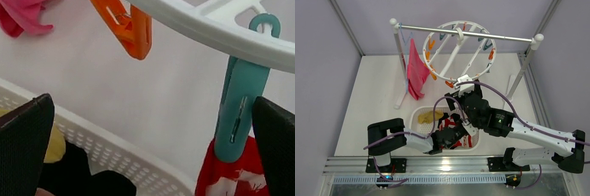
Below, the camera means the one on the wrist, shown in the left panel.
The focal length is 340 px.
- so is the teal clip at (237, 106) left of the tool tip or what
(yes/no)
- no
